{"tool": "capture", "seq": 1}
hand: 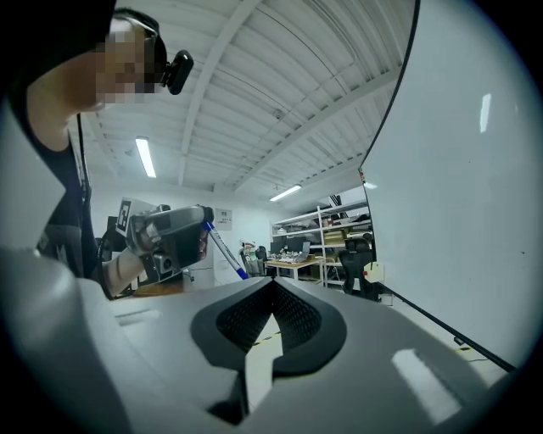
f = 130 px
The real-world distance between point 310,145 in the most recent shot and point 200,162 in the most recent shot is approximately 7.3 feet.
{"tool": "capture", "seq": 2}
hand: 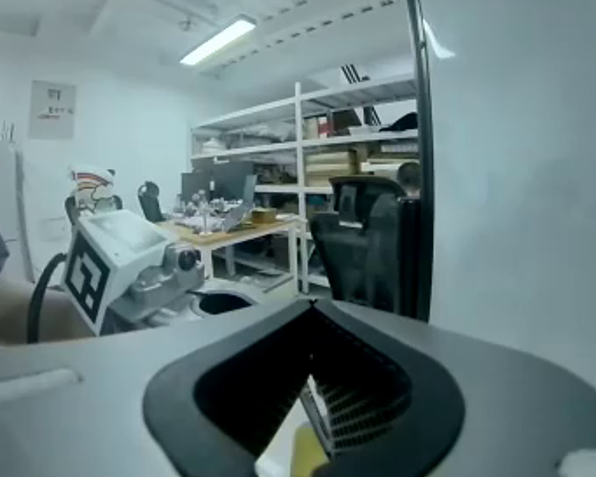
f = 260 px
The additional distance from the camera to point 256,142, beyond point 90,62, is 6.1 feet.
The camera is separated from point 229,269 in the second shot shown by 9.7 feet.
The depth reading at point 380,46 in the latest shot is 6.9 feet.
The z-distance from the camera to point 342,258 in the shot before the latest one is 5.1 feet.
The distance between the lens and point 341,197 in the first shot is 17.5 feet.
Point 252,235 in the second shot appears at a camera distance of 6.4 feet.
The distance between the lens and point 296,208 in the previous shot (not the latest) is 15.6 feet.
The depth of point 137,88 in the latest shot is 8.1 feet.
